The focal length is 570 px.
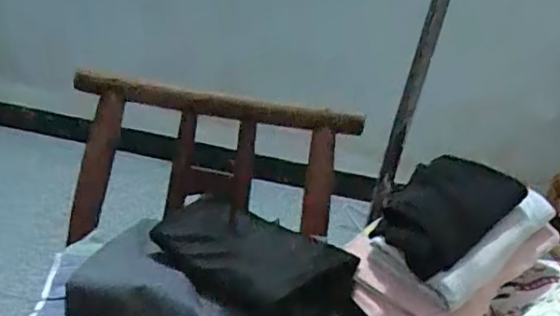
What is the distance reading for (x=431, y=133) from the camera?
5.571ft

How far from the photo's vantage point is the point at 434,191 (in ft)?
2.107

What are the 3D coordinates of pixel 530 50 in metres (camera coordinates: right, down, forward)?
(0.710, -0.305, 1.604)

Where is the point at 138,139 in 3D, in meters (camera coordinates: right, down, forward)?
(-0.398, -0.051, 1.592)

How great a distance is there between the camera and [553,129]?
179.7 centimetres

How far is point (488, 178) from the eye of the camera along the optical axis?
66.2cm

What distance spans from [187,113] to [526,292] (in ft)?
1.626

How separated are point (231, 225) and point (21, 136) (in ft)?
3.938

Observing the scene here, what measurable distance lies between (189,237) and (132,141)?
993 millimetres

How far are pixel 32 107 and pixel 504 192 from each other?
1.406m

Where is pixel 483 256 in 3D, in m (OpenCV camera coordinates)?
(0.220, 0.106, 0.611)

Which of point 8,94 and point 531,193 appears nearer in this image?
point 531,193

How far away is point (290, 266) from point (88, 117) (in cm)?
111.7

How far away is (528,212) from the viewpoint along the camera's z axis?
26.18 inches

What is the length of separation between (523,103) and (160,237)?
142.0cm

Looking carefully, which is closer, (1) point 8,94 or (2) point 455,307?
(2) point 455,307

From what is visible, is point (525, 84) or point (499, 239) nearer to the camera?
point (499, 239)

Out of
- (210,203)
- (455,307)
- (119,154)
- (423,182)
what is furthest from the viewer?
(119,154)

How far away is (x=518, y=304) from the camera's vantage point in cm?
68.5

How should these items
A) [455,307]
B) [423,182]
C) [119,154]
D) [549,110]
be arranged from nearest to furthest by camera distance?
[455,307], [423,182], [119,154], [549,110]

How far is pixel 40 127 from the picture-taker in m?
1.698

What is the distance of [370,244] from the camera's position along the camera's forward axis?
2.156 ft

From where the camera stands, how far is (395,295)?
2.035 ft
